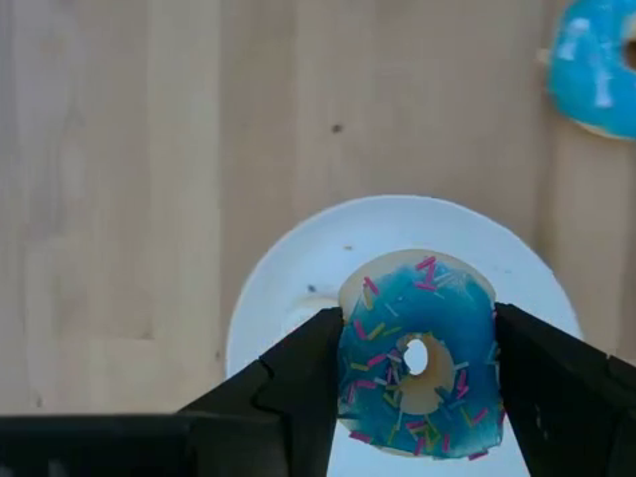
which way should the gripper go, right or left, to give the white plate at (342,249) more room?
Right
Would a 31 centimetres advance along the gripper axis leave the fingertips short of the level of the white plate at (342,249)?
Nope
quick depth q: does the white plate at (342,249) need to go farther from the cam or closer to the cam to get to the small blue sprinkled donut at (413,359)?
Closer
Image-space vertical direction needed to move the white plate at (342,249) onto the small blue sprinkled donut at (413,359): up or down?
Down
